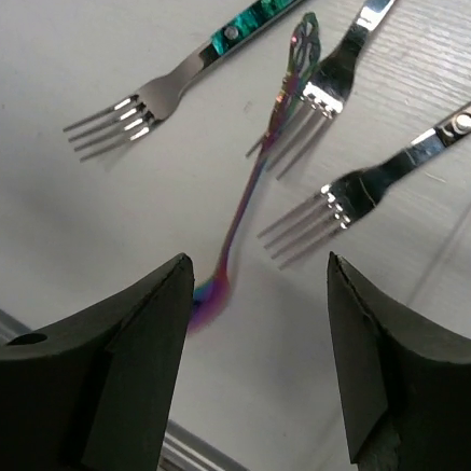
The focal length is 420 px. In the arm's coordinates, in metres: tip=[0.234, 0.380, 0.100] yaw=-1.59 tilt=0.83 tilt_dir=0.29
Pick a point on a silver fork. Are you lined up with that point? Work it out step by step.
Silver fork: pixel (343, 202)
Where the gripper would land, going straight down: (313, 234)
Error right in the picture ~ 0.016 m
Error up in the picture ~ 0.018 m
Picture right, in the arm's axes = (cos(yaw), sin(yaw)) = (cos(-1.59), sin(-1.59)) = (-0.019, -1.000)
Picture up, in the arm's axes = (-sin(yaw), cos(yaw)) = (1.000, -0.019)
Move = error right * picture right + error up * picture up = 0.016 * (-0.019, -1.000) + 0.018 * (1.000, -0.019) = (0.018, -0.016) m
New position = tip + move = (0.234, 0.380) + (0.018, -0.016) = (0.252, 0.364) m
Distance to move = sqrt(0.018**2 + (-0.016)**2) = 0.024 m
Lined up (within 0.02 m)? 0.024 >= 0.02, so no
